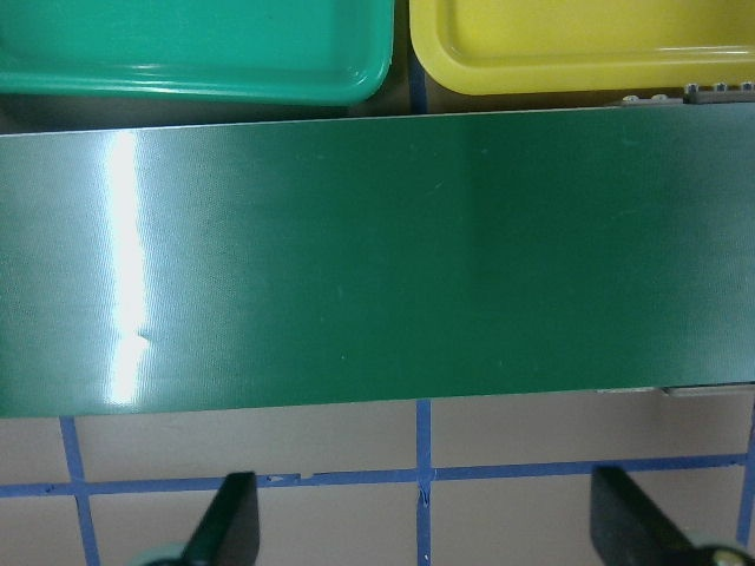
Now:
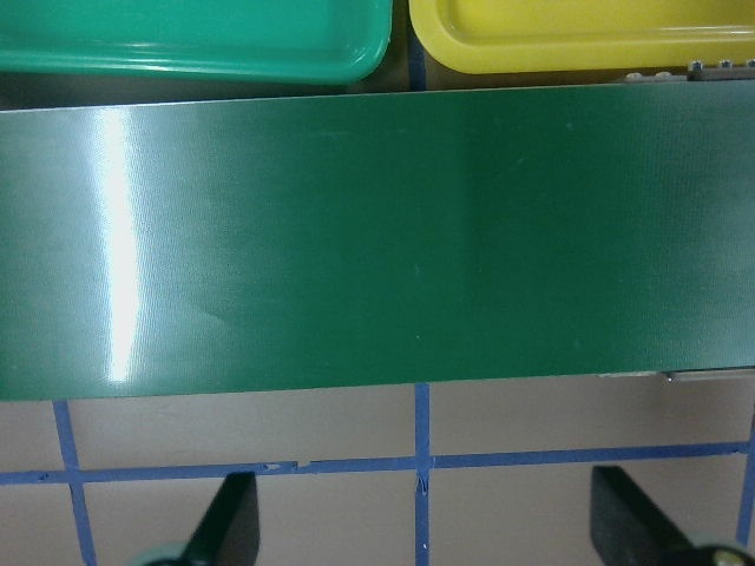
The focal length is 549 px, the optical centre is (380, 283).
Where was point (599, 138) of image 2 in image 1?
[598, 160]
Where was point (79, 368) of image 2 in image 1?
[86, 386]
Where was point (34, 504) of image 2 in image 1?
[40, 517]
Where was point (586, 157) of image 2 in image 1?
[586, 178]
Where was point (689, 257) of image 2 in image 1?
[687, 276]
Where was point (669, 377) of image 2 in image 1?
[667, 393]
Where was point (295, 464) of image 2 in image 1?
[298, 476]
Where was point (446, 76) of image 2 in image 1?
[446, 96]
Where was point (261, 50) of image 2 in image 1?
[264, 71]
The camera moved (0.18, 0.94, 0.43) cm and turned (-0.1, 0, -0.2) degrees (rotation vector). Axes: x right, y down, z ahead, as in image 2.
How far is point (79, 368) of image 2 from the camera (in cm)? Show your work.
In image 1: (86, 386)
Lens distortion: small
With the camera's turn undone = (86, 386) rotated by (0.1, 0, 0.2) degrees = (86, 384)
Shift in y = 384 - 368 = 16 px
Pixels from centre = 384 - 283 = 101 px
Depth = (focal length * move down - pixels from centre * move ahead) / shift = (549 * 0.94 - 101 * 0.43) / 16 = (516.06 - 43.43) / 16 = 472.63 / 16 = 29.5 cm
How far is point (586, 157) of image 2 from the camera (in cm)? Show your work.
In image 1: (586, 178)
Lens distortion: small
With the camera's turn undone = (586, 178) rotated by (0.1, 0, 0.2) degrees = (586, 178)
Shift in y = 178 - 157 = 21 px
Pixels from centre = 178 - 283 = -105 px
Depth = (focal length * move down - pixels from centre * move ahead) / shift = (549 * 0.94 - (-105) * 0.43) / 21 = (516.06 - (-45.15)) / 21 = 561.21 / 21 = 26.7 cm
